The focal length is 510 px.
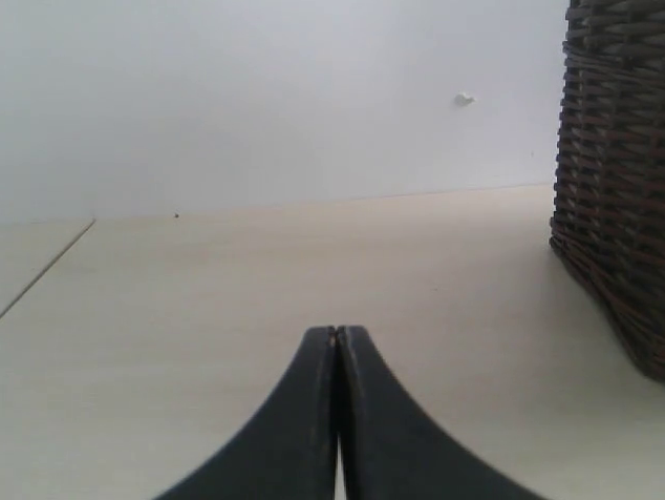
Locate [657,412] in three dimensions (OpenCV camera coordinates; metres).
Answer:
(0.180, 0.089, 0.294)

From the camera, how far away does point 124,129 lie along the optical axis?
1.881ft

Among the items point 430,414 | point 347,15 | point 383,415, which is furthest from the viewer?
point 347,15

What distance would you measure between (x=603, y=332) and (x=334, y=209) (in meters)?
0.319

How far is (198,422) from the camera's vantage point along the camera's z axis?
12.79 inches

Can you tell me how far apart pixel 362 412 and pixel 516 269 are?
39.7 centimetres

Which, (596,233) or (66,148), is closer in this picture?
(596,233)

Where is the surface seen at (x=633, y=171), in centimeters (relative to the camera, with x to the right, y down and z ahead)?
(18.0, -4.7, 31.2)

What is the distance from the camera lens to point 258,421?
0.079 metres

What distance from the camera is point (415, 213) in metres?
0.573

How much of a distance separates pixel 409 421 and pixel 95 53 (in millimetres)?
566

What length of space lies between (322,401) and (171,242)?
504mm

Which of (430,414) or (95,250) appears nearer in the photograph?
(430,414)

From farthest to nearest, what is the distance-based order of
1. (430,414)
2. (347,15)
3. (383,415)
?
(347,15), (430,414), (383,415)

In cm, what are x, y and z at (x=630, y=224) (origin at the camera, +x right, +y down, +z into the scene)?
(18.7, -1.6, 32.7)

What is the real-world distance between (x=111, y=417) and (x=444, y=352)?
0.219 m

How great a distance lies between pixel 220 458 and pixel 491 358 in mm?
307

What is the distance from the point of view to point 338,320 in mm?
405

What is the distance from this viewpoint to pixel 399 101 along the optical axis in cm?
55.8

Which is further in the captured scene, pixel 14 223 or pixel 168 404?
pixel 14 223

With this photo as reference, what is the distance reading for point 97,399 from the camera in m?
0.346

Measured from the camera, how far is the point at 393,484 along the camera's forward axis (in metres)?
0.062

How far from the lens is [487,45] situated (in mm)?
527
